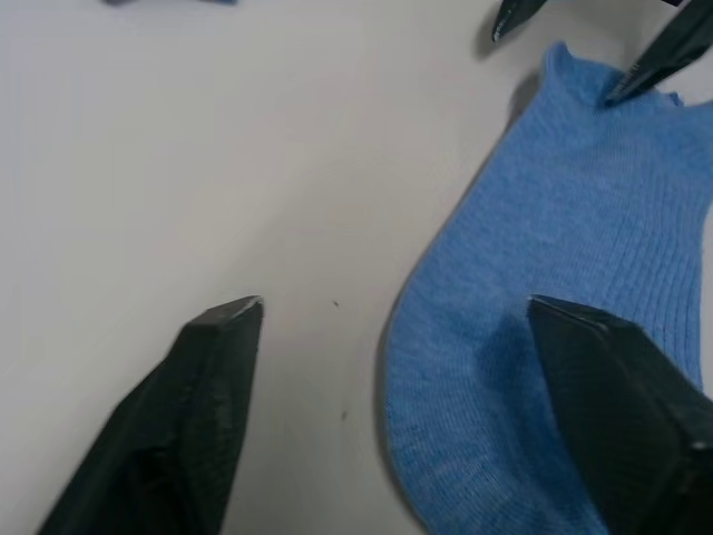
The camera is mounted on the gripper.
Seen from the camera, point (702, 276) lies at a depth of 13 cm.
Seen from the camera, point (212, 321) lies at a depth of 8 cm.
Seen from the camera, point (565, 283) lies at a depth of 12 cm.
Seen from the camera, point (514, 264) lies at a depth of 12 cm.
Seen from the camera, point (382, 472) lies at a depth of 9 cm.
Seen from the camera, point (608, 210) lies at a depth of 14 cm.
